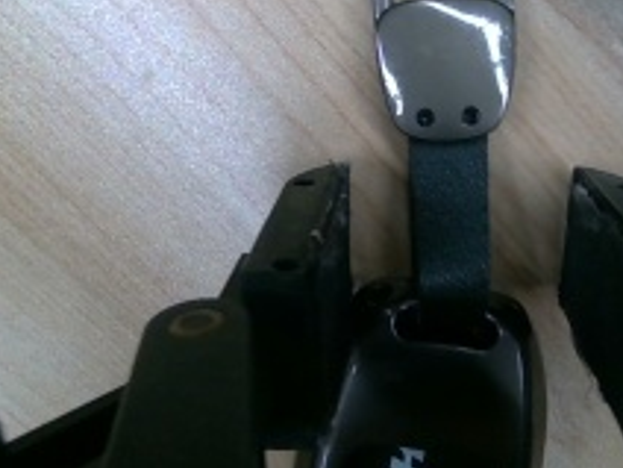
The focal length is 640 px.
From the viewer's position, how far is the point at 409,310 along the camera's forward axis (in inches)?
3.55

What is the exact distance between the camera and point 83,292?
0.122m

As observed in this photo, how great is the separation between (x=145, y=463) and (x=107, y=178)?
0.228 feet

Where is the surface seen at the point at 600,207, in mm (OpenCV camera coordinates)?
(38, -3, 79)

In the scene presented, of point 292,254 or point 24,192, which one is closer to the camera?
point 292,254

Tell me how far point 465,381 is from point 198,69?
65 mm

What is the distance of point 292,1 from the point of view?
10.0cm

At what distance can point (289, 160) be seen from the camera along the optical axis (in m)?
0.108

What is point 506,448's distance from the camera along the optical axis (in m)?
0.098

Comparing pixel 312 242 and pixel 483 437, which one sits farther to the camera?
pixel 483 437

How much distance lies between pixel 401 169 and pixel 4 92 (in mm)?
67

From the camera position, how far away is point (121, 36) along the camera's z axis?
0.106 metres

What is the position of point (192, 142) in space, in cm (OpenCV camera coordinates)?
(-1.9, -1.5, 11.0)

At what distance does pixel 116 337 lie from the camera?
124 mm

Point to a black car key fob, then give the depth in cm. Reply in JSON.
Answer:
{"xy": [418, 431], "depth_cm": 9.9}

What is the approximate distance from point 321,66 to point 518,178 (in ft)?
0.122

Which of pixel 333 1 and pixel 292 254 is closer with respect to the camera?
pixel 292 254

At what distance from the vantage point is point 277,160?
0.356 feet
